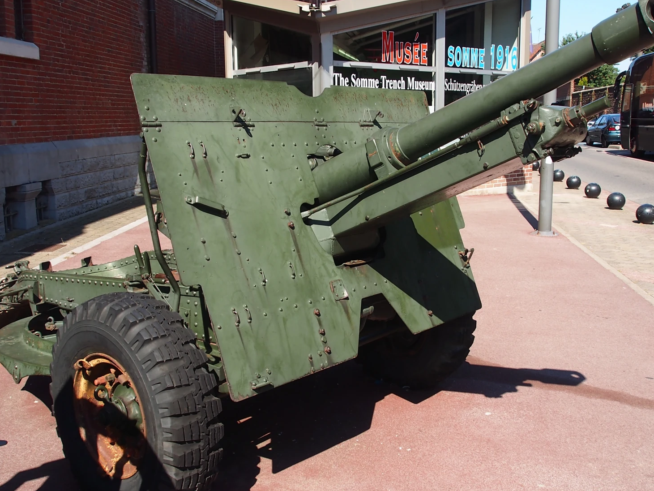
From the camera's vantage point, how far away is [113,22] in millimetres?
12587

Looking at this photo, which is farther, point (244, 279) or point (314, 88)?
point (314, 88)

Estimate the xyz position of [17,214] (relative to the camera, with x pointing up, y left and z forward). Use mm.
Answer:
(434, 4313, 9668)

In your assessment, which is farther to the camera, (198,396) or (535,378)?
(535,378)

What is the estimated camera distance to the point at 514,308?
674 centimetres

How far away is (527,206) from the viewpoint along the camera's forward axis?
13.2 metres

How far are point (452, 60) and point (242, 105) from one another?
10.5 metres

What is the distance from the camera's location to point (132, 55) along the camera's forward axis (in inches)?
527

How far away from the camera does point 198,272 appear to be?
3.20 meters

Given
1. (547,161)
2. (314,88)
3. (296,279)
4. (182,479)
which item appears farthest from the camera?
(314,88)

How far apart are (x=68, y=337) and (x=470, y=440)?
2306 millimetres

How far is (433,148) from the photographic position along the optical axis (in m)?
3.37

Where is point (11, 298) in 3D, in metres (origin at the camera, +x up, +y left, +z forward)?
(-0.34, 2.07, 4.55)

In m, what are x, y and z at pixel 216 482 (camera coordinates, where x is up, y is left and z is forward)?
(-1.21, 0.57, 3.55)

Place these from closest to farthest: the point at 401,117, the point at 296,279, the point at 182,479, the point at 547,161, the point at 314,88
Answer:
1. the point at 182,479
2. the point at 296,279
3. the point at 401,117
4. the point at 547,161
5. the point at 314,88

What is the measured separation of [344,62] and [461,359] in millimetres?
9257

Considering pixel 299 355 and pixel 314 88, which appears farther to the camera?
pixel 314 88

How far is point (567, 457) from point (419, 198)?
171 cm

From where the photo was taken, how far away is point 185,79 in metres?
3.54

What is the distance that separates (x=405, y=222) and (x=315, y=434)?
140cm

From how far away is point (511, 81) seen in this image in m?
3.04

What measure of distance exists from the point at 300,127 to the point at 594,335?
3.49 m

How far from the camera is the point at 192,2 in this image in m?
16.8
